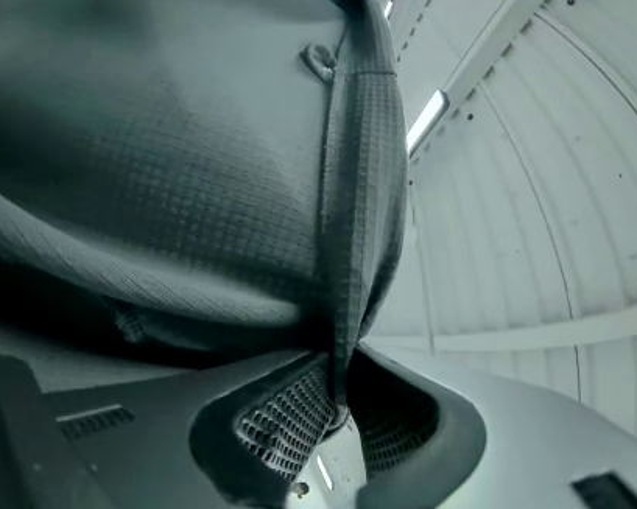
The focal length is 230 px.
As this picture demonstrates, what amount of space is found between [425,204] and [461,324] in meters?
1.198

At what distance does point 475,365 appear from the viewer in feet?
4.634

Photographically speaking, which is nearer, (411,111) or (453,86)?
(453,86)

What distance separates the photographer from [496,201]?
132.1 centimetres

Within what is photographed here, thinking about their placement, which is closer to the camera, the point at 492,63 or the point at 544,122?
the point at 544,122

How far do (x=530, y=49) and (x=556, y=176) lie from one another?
0.947m

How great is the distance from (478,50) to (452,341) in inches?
83.78

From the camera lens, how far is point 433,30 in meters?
1.813

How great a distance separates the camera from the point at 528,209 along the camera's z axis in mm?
1070

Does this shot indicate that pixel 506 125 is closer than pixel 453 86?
Yes

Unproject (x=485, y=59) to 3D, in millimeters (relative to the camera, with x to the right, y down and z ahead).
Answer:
(1207, -1433, 1125)

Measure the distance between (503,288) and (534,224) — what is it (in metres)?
0.462

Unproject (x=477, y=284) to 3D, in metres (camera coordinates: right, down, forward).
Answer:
(1.147, 0.240, 1.485)

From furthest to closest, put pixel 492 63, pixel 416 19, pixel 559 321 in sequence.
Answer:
1. pixel 416 19
2. pixel 492 63
3. pixel 559 321

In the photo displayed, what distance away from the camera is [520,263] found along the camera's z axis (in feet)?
3.716

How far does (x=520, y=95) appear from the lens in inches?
39.30

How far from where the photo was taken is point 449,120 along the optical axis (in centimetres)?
175.4

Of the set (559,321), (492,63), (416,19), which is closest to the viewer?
(559,321)

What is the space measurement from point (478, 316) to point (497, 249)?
50.6 cm

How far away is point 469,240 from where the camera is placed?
1.579 metres

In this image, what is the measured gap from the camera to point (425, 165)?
2.142 m

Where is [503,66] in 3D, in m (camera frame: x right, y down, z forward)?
(1.329, -1.364, 1.070)

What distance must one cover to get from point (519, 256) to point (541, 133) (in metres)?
0.780
